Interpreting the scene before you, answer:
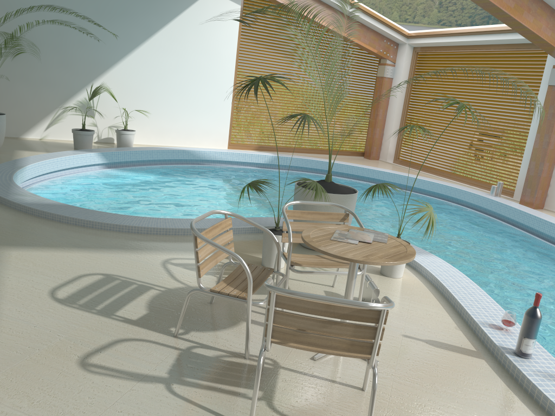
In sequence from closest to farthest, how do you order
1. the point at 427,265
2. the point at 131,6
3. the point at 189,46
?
the point at 427,265 < the point at 131,6 < the point at 189,46

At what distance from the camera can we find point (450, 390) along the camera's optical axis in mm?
2788

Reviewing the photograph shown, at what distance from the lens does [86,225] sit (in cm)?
483

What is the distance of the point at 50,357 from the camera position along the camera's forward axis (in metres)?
2.64

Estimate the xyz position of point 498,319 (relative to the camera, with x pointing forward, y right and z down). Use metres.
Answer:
(3.64, 1.68, 0.85)

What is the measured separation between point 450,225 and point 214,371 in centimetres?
610

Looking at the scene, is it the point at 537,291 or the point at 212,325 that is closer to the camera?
the point at 212,325

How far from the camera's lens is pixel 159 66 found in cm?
1038

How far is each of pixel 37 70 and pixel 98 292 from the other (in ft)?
25.0

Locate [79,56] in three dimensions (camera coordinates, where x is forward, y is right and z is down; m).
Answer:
(9.68, -3.98, -3.05)

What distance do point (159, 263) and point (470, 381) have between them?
2569 mm

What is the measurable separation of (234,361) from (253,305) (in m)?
0.35

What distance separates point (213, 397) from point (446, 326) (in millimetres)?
1953

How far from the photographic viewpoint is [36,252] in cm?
406

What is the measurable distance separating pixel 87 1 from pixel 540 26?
8220mm

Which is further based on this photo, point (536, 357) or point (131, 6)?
point (131, 6)

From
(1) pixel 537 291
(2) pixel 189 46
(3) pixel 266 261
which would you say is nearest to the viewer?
(3) pixel 266 261

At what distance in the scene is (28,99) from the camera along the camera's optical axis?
374 inches

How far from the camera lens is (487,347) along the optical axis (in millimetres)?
3345

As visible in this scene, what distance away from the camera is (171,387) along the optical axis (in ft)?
8.26

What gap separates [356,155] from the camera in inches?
528

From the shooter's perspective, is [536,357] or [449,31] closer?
[536,357]

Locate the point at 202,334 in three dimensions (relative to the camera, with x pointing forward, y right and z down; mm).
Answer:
(3073, -476, 809)
